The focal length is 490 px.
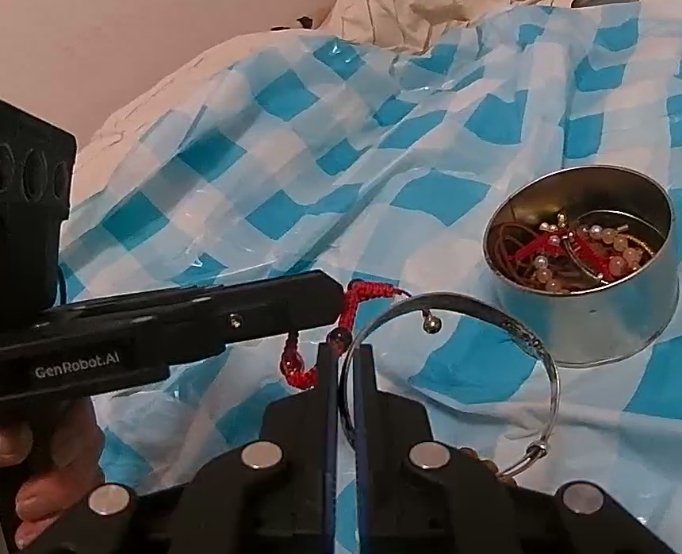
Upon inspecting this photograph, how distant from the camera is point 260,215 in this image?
19.02 inches

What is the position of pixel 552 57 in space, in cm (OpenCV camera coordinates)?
(18.3, -18.6, 36.2)

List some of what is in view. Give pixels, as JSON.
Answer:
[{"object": "silver bangle", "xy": [470, 344]}]

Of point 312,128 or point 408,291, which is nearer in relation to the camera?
point 408,291

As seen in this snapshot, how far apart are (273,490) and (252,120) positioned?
1.601 feet

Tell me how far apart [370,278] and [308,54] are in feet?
1.115

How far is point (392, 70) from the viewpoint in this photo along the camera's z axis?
1.954ft

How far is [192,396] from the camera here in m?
0.335

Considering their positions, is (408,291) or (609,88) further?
(609,88)

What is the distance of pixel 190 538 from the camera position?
2.49 inches

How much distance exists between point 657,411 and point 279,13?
100.4 centimetres

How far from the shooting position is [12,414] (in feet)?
0.453

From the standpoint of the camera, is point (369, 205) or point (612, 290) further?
point (369, 205)

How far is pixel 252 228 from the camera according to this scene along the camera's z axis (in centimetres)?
47.4

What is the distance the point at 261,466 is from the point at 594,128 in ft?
1.171

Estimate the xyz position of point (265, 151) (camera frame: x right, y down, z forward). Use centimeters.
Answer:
(-8.1, -13.2, 50.4)

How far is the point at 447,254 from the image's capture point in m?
0.304

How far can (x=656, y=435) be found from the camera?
0.146 meters
